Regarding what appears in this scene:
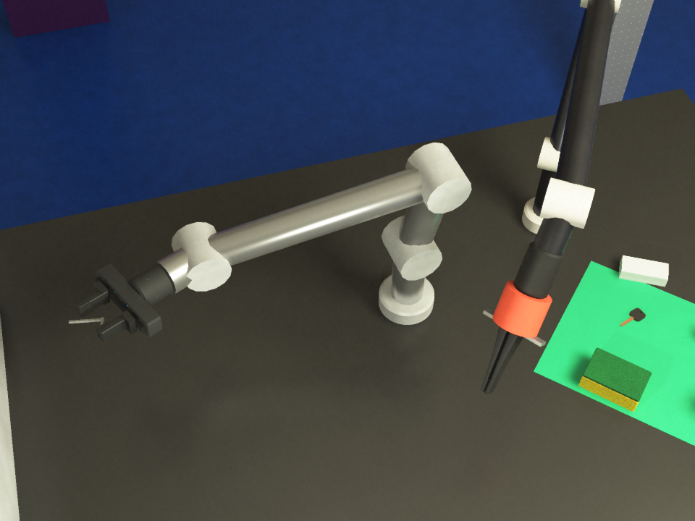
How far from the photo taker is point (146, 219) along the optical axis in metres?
1.842

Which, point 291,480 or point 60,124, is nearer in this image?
point 291,480

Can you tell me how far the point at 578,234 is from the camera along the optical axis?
1832mm

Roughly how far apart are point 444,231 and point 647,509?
0.630 metres

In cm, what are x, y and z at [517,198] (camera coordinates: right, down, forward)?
(33.8, -12.3, 188.8)

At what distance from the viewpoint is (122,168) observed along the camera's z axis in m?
2.990

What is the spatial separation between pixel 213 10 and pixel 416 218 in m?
2.226

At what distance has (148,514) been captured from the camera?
147.1cm

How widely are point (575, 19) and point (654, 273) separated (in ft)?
6.487

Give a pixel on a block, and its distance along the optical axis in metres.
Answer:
(643, 270), 1.750 metres

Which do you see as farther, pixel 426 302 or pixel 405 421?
pixel 426 302

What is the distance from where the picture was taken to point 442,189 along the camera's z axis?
144.1cm

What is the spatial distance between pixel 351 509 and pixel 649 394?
1.792 feet

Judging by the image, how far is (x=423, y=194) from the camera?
57.39 inches

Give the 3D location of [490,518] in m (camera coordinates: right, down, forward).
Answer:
(0.221, 0.399, 1.475)

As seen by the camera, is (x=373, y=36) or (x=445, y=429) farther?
(x=373, y=36)

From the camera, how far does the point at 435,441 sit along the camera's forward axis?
1.555 m

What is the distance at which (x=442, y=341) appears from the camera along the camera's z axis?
5.501 ft
